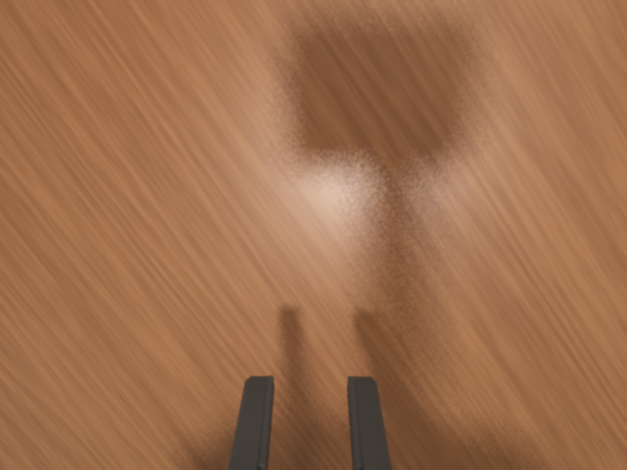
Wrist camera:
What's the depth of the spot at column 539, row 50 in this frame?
I'd estimate 11.6 cm.

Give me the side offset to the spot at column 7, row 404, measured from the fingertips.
Looks like 12.0 cm to the left.

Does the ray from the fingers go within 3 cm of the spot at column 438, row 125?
no

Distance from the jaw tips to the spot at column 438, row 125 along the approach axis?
5.9 cm ahead.

